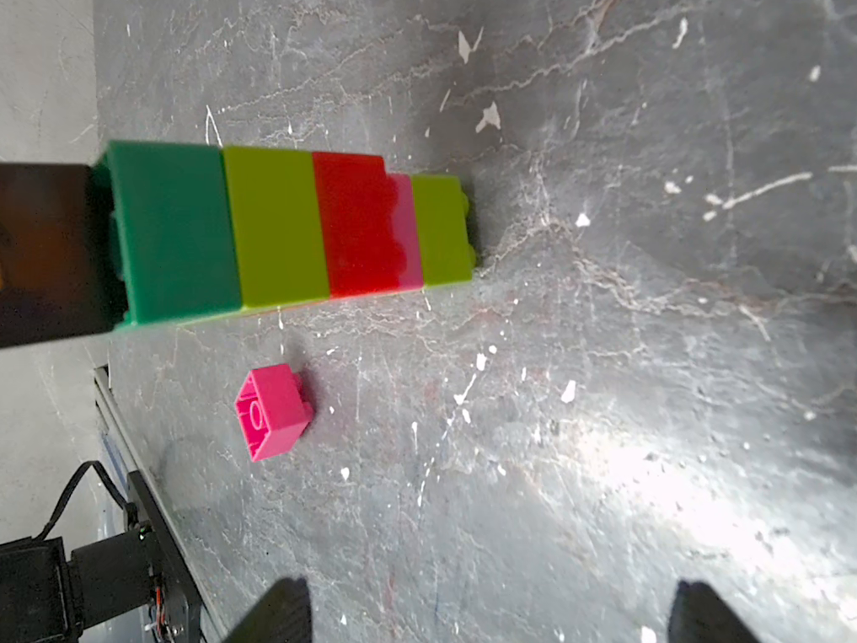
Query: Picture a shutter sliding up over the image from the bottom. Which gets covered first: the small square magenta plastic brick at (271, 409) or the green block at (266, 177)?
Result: the small square magenta plastic brick
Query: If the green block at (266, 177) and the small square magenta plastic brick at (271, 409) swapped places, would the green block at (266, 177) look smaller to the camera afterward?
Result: yes
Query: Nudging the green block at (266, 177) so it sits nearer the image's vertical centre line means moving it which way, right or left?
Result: right
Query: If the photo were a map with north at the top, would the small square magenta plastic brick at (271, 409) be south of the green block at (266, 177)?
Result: yes
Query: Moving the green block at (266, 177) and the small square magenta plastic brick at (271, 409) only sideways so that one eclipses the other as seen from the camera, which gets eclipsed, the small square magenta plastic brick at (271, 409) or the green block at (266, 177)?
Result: the small square magenta plastic brick
